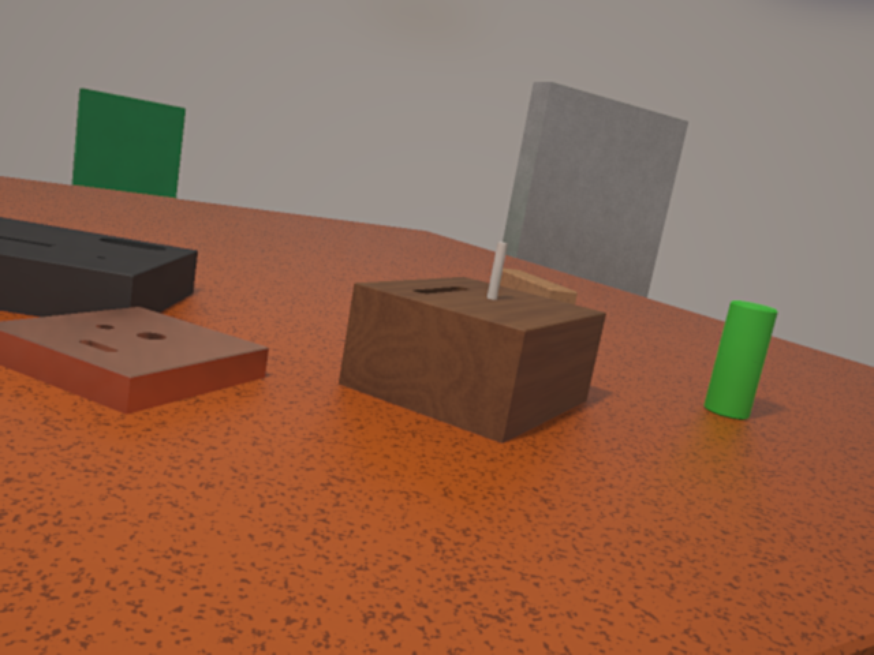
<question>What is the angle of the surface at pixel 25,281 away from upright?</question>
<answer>0°</answer>
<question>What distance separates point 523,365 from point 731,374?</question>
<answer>15.8 centimetres</answer>
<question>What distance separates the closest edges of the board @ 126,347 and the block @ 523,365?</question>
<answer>3.2 centimetres</answer>
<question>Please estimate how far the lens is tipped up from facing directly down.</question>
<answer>79°</answer>
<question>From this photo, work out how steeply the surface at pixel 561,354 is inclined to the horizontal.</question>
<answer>90°</answer>
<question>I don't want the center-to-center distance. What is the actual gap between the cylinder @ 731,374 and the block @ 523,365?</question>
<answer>7.4 centimetres</answer>
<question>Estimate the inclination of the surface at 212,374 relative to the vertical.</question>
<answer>0°</answer>
